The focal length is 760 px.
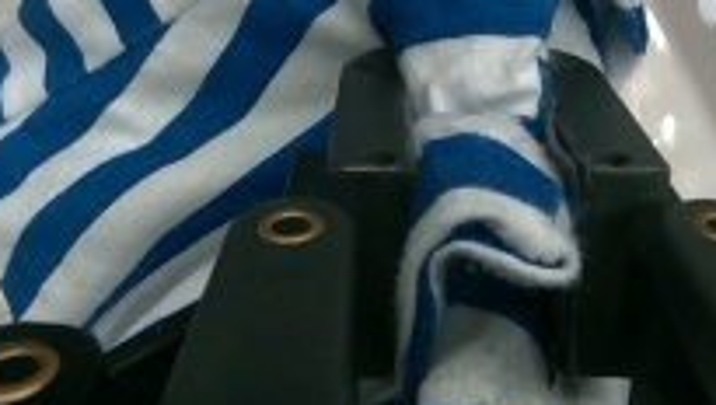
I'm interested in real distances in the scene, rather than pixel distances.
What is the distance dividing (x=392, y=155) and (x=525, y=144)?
1.6cm

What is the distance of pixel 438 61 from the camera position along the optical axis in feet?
0.316

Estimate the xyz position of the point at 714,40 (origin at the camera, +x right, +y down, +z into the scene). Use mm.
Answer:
(90, -41, 183)

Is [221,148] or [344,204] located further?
[221,148]

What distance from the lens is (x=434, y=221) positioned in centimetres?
8.3

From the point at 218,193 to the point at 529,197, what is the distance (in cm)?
5.7

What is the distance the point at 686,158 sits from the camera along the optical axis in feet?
0.636

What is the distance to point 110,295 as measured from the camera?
0.131m

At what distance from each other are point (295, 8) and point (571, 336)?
66 mm

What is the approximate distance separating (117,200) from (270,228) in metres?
0.062

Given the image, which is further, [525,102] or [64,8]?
[64,8]

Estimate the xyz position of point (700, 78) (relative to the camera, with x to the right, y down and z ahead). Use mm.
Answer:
(91, -33, 193)

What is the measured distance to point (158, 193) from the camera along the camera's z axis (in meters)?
0.127

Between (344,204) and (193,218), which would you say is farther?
(193,218)

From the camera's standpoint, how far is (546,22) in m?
0.096

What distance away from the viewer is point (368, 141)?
0.286ft

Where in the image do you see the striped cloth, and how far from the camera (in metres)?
(480, 193), 0.082 metres

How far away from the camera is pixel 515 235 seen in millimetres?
81
